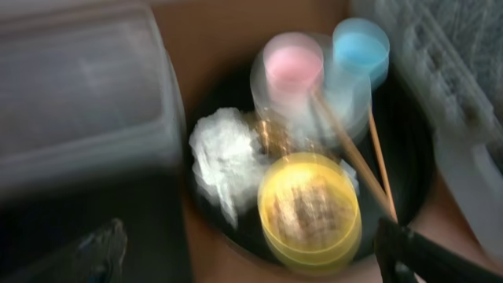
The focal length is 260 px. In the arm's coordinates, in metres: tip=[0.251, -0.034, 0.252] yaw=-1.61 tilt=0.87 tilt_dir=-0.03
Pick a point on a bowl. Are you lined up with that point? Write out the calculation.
Bowl: pixel (309, 211)
Spot straight below the gripper: (252, 247)
Error right in the picture: about 0.076 m
Error up in the picture: about 0.045 m
Picture right, in the arm's axes = (cos(yaw), sin(yaw)) = (cos(-1.61), sin(-1.61)) = (-0.039, -0.999)
Picture up, in the arm's axes = (-sin(yaw), cos(yaw)) = (0.999, -0.039)
Move = error right * picture right + error up * picture up = 0.076 * (-0.039, -0.999) + 0.045 * (0.999, -0.039) = (0.042, -0.078) m
Target = tip + move = (0.251, -0.034) + (0.042, -0.078) = (0.293, -0.112) m
Length of the move = sqrt(0.042^2 + (-0.078)^2) = 0.089 m
Lined up (within 0.02 m)? 0.089 >= 0.02, so no
